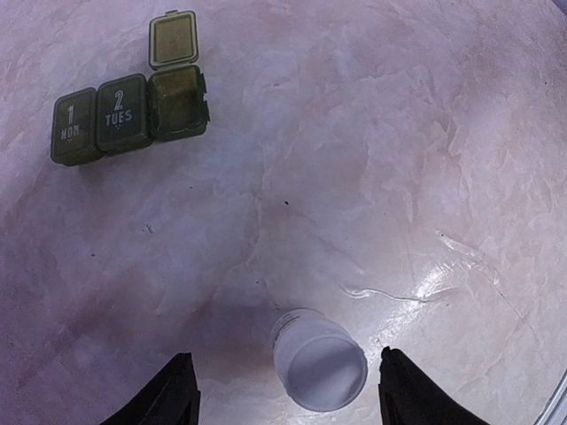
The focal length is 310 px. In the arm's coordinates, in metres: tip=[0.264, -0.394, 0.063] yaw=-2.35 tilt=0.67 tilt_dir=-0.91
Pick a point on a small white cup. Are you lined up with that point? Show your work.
Small white cup: at (318, 361)
Where the gripper would land, going straight down: (288, 367)
Error right in the image ≈ 0.010 m
Error up in the image ≈ 0.003 m
Image right, in the arm's axes = (cos(yaw), sin(yaw)) = (cos(-2.35), sin(-2.35)) = (-0.703, -0.711)
Image up, in the arm's axes = (-sin(yaw), cos(yaw)) = (0.711, -0.703)
Move = error right · image right + error up · image up = 0.010 · (-0.703, -0.711) + 0.003 · (0.711, -0.703) = (-0.005, -0.009) m
Target = tip + move = (0.264, -0.394) + (-0.005, -0.009) = (0.259, -0.403) m
Distance to move = √((-0.005)² + (-0.009)²) = 0.010 m
Lined up (within 0.02 m)? 0.010 < 0.02, so yes
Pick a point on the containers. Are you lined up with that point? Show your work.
Containers: at (127, 114)
Where the gripper would land, going straight down: (288, 367)
Error right in the image ≈ -0.075 m
Error up in the image ≈ 0.109 m
Image right, in the arm's axes = (cos(yaw), sin(yaw)) = (cos(-2.35), sin(-2.35)) = (-0.703, -0.711)
Image up, in the arm's axes = (-sin(yaw), cos(yaw)) = (0.711, -0.703)
Move = error right · image right + error up · image up = -0.075 · (-0.703, -0.711) + 0.109 · (0.711, -0.703) = (0.130, -0.023) m
Target = tip + move = (0.264, -0.394) + (0.130, -0.023) = (0.394, -0.417) m
Distance to move = √(0.130² + (-0.023)²) = 0.132 m
Lined up (within 0.02 m)? 0.132 ≥ 0.02, so no
